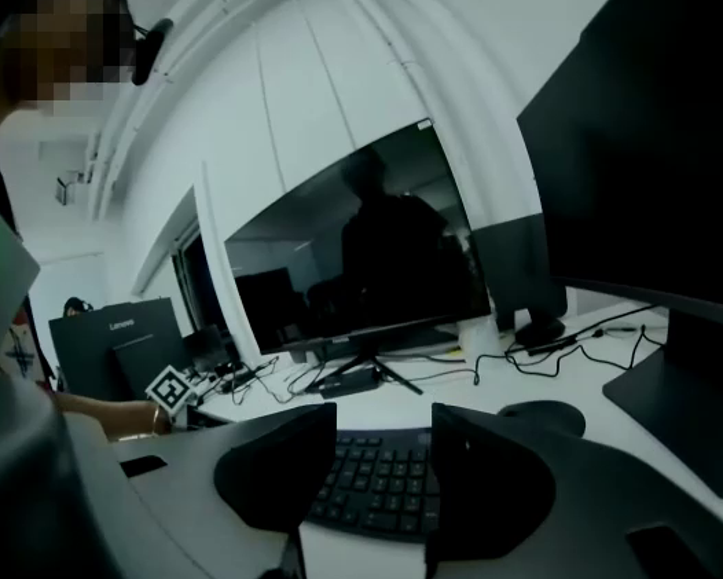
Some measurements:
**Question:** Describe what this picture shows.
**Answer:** A gripper is held over a white desk with computer equipment and tangled cables in an office-like room, with a person partly visible on the left.

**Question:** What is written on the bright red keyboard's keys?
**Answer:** The keyboard is black, not bright red, and the writing on its keys is too small to read clearly.

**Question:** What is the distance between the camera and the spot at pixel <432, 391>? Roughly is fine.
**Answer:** Approx. 33 cm

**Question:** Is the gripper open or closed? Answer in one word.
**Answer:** Open

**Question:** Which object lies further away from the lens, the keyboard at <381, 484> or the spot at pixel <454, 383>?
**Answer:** The spot at pixel <454, 383>

